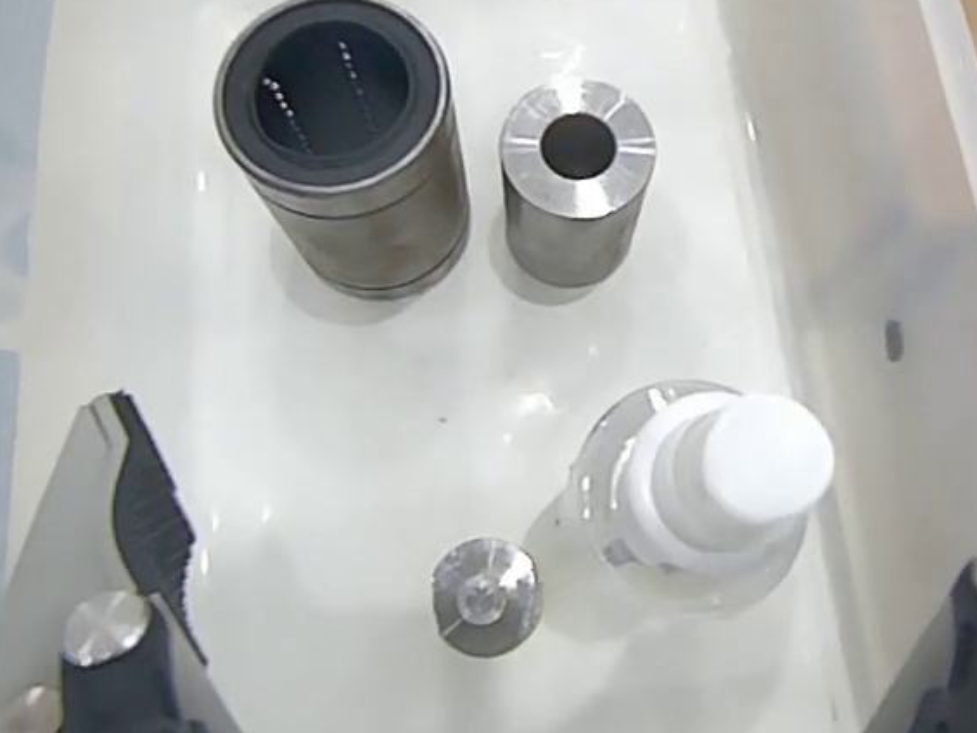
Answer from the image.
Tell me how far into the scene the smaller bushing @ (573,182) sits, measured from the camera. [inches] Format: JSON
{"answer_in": 7.9}
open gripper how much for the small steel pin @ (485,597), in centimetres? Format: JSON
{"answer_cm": 2.4}
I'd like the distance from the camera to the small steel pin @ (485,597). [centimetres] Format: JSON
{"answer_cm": 17.6}
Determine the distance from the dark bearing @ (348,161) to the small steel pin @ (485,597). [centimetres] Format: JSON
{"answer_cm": 9.8}
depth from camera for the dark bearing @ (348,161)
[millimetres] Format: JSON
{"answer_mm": 178}
